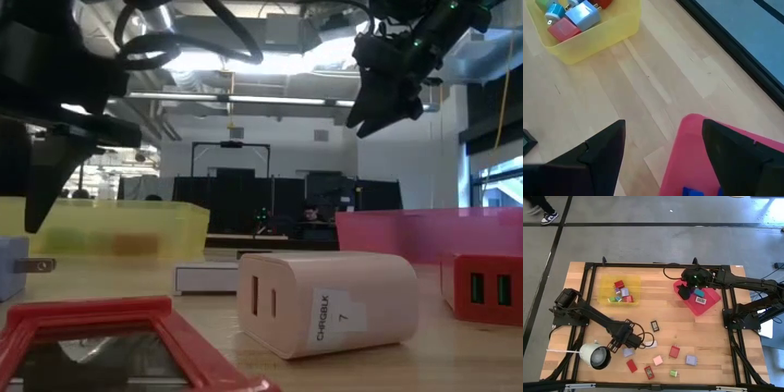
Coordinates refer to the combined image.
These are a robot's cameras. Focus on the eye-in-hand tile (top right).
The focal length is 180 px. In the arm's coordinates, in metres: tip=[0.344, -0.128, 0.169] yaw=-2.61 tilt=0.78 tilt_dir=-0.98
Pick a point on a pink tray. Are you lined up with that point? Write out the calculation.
Pink tray: at (693, 155)
Where the gripper would land, going straight down: (662, 156)
Offset right in the picture ≈ 0.049 m
Offset up in the picture ≈ 0.002 m
Picture right, in the arm's axes = (cos(yaw), sin(yaw)) = (cos(-2.61), sin(-2.61)) = (-0.862, -0.507)
Picture up, in the arm's axes = (-sin(yaw), cos(yaw)) = (0.507, -0.862)
Move = offset right × picture right + offset up × picture up = 0.049 × (-0.862, -0.507) + 0.002 × (0.507, -0.862) = (-0.041, -0.027) m
Goal = tip + move = (0.344, -0.128) + (-0.041, -0.027) = (0.303, -0.155) m
Length of the move = √((-0.041)² + (-0.027)²) = 0.049 m
Lined up (within 0.02 m)? 0.049 ≥ 0.02, so no
